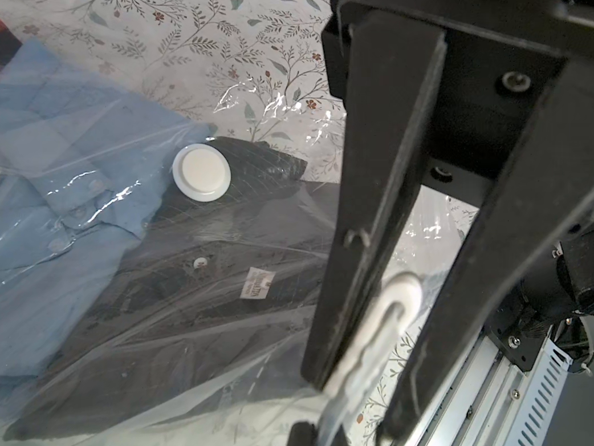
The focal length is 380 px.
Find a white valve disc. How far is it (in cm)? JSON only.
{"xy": [202, 173], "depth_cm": 37.6}
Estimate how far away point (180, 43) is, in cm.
46.1
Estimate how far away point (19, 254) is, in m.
0.283
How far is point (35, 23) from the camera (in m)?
0.401
